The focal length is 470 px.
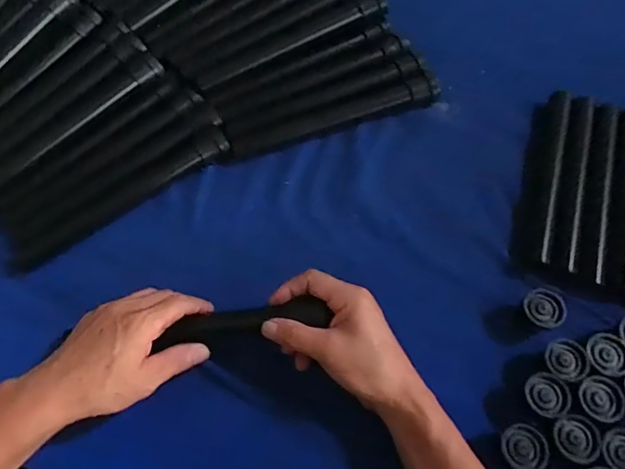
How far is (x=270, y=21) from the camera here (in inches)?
22.45

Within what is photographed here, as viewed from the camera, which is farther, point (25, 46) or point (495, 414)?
point (25, 46)

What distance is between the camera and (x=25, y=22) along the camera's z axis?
1.711 ft

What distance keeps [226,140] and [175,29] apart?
0.162 metres

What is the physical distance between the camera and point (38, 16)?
0.520 m

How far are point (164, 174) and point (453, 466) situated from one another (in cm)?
39.2

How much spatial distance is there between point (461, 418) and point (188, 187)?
1.166ft

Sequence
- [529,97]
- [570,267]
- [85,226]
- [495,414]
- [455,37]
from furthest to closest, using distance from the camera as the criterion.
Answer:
[455,37] → [529,97] → [85,226] → [570,267] → [495,414]

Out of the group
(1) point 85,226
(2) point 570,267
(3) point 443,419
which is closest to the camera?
(3) point 443,419

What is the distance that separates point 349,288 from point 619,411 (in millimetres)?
233

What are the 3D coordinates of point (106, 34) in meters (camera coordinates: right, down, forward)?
(-0.245, -0.239, 0.551)

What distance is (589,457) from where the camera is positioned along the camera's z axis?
375 millimetres

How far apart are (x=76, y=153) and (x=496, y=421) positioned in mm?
490

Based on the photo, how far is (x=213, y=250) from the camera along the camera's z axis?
1.680 ft

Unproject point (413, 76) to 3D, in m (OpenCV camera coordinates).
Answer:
(0.115, -0.180, 0.545)

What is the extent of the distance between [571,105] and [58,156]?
0.564 metres

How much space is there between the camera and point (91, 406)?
34.6 centimetres

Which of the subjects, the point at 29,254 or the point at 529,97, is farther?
the point at 529,97

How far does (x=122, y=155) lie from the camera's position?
51.6 cm

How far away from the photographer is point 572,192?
1.595 feet

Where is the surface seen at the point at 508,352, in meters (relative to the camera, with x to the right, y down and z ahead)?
(0.173, 0.104, 0.428)

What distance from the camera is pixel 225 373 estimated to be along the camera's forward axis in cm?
47.7
